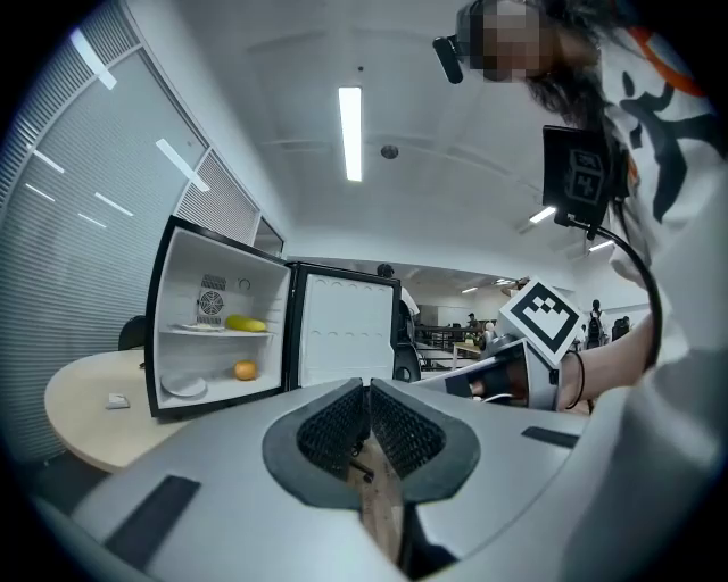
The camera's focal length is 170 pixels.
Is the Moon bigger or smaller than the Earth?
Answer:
The Moon is smaller than the Earth.
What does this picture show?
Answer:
A gripper with dark textured jaws faces an open mini fridge on a round table, with a person holding another device on the right.
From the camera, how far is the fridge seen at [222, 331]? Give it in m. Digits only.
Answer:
0.412
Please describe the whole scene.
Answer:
A wide-angle view from a gripper shows a small open fridge on a pale round table, with a yellow item, a round orange item and white dishes on its shelves. On the right, a person in a white top with a printed design has a hand at a device carrying a black-and-white square marker. Behind them is a large bright room with ceiling lights, a ribbed glass-like wall and a few people in the distance.
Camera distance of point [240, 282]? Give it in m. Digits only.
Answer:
0.589
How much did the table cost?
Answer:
Can't tell from the photo.
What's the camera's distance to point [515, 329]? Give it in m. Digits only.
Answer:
0.115
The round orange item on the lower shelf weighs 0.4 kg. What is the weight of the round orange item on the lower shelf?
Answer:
0.4 kg
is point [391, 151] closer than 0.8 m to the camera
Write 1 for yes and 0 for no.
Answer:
0
